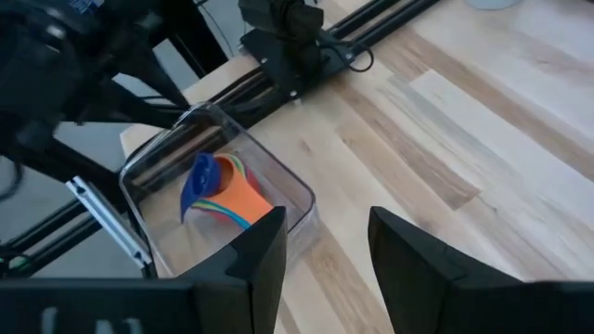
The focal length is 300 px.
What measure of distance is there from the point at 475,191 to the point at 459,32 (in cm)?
27.1

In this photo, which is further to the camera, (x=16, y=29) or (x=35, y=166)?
(x=35, y=166)

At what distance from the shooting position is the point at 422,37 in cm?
48.6

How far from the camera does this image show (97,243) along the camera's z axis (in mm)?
477

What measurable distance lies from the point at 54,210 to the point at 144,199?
0.599 feet

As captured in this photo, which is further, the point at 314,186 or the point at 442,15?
the point at 442,15

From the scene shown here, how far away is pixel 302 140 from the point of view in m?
0.459

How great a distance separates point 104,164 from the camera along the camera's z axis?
1.451ft

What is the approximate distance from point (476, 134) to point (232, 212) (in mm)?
321

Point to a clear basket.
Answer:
(297,200)

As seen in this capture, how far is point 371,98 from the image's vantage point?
1.501ft

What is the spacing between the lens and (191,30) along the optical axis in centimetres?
72.2

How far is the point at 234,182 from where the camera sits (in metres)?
0.362

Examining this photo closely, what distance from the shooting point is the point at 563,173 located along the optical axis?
0.332 meters

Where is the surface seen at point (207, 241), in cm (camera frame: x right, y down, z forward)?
(-13.1, 10.3, 42.2)

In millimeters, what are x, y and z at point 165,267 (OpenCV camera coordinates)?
(-186, 137, 412)

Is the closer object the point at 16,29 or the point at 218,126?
the point at 16,29

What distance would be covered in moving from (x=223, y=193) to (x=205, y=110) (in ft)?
0.477
